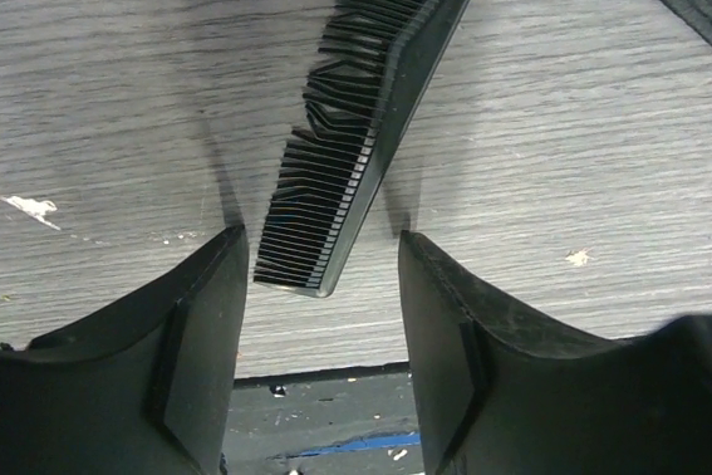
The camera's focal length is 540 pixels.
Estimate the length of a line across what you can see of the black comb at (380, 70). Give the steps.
Physical span ≈ 2.5 cm
Edge pixels: (320, 41), (423, 91)
Apparent span = sqrt((423 - 320)^2 + (91 - 41)^2) = 114 px
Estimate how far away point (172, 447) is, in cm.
7.9
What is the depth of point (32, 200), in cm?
13.5
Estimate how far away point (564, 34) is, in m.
0.113
